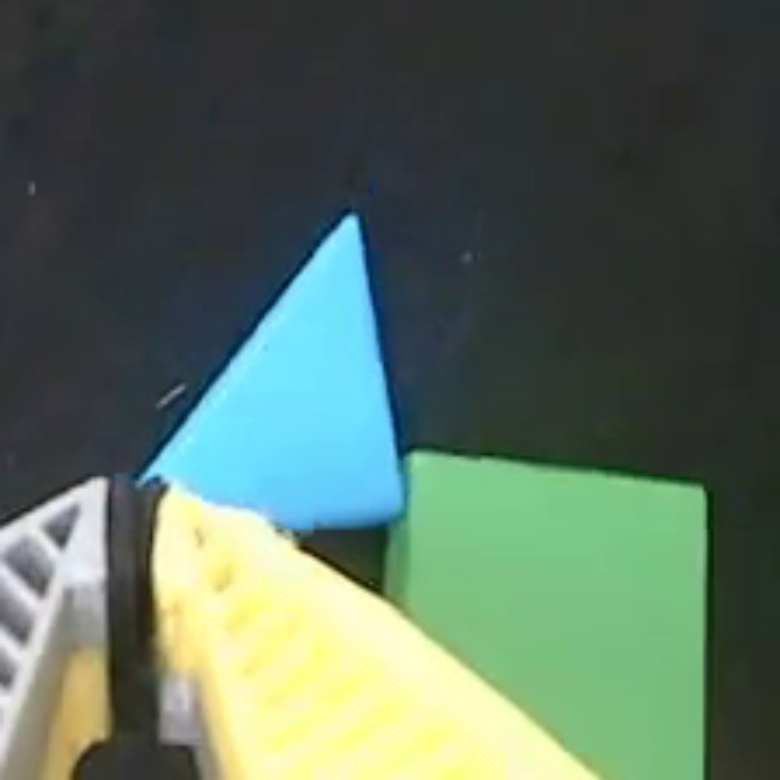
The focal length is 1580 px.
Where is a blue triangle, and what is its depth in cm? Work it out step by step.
Position in the image: (301, 391)
Edge pixels: (246, 341), (402, 464)
Apparent size = sqrt((402 - 246)**2 + (464 - 341)**2) = 199 px
Real size ~ 2.2 cm
Distance = focal length * real size / apparent size = 1580 * 2.2 / 199 = 17.5 cm
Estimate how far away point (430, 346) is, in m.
0.188
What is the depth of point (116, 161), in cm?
18.6
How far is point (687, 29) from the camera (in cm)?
20.6
